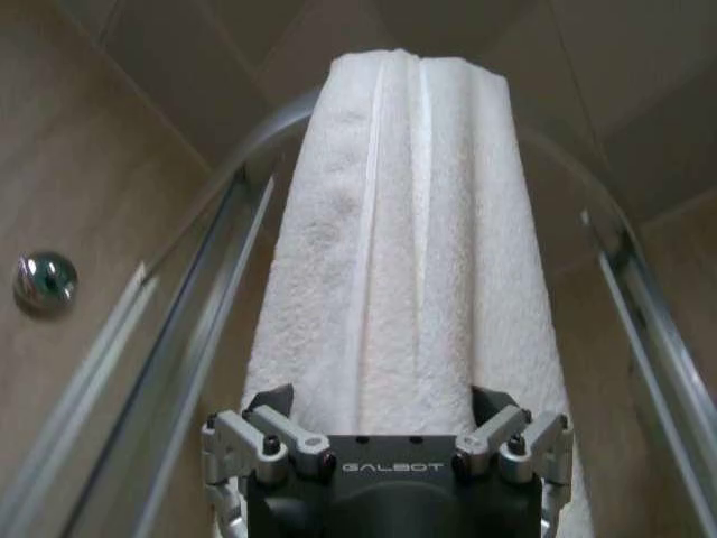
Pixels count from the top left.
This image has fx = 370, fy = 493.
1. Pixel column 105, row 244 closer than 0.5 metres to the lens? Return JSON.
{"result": false}
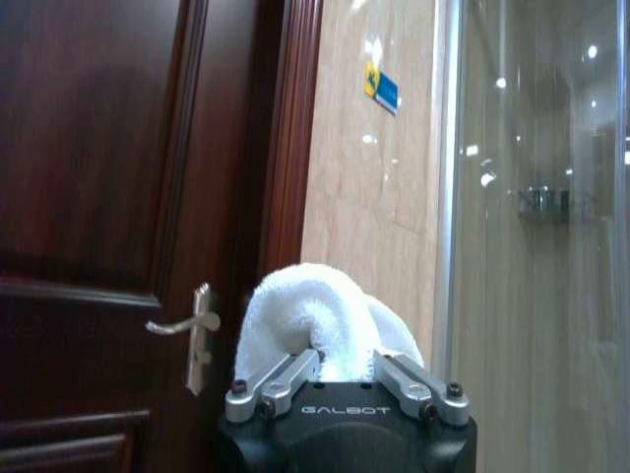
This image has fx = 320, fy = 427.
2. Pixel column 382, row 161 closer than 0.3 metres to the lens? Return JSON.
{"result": false}
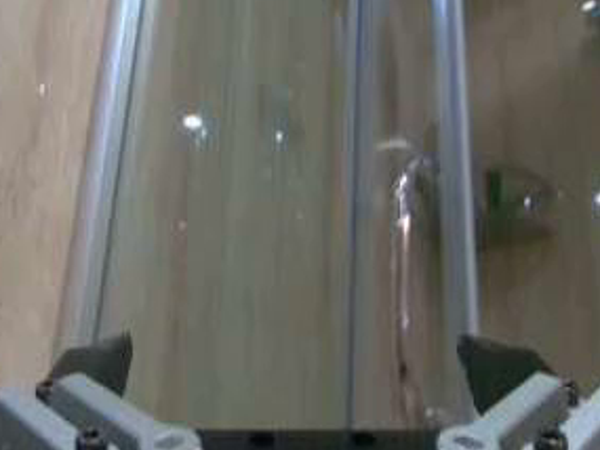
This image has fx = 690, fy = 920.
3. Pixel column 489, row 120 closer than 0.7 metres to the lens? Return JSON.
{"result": false}
